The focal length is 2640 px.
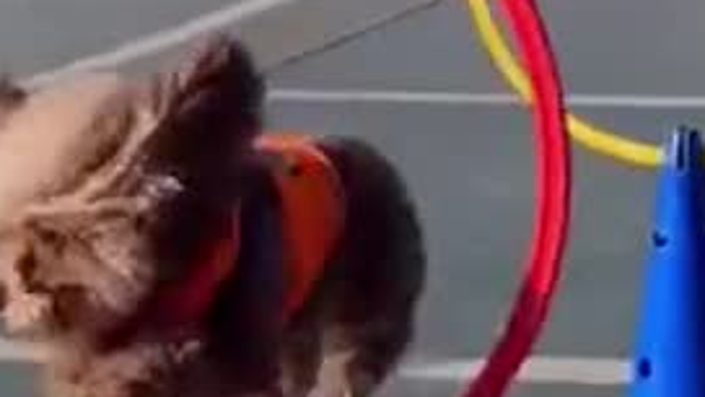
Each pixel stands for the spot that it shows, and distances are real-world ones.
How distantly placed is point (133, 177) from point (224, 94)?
143 mm

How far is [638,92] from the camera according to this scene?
9704mm

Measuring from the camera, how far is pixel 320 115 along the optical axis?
9496mm

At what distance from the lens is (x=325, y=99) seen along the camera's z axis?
980 centimetres

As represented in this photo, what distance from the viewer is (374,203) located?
3.00 metres

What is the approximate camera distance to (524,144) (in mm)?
8923

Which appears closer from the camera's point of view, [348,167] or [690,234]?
[348,167]

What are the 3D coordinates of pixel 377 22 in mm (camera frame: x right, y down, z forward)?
(109, -776, 11654)

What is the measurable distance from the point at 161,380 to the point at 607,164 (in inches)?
238

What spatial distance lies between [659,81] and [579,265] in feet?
8.95

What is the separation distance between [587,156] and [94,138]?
622 centimetres

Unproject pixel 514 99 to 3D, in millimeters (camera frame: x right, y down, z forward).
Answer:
(596, -363, 9704)

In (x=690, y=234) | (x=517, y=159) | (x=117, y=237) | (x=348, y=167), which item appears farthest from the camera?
(x=517, y=159)

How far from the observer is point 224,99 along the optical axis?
104 inches

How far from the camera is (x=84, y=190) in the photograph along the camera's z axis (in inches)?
101

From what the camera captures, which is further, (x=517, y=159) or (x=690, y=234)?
(x=517, y=159)

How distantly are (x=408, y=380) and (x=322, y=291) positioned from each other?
11.3 ft

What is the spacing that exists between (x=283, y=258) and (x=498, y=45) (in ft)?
8.40

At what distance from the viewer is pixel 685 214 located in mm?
5046

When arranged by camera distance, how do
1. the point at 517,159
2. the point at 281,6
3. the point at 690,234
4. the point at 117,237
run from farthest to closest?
the point at 281,6 > the point at 517,159 > the point at 690,234 > the point at 117,237

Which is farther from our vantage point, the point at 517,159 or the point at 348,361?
the point at 517,159

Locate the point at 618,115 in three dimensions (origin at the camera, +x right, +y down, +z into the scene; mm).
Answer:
(936, -293, 9269)

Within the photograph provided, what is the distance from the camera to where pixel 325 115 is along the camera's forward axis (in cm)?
950
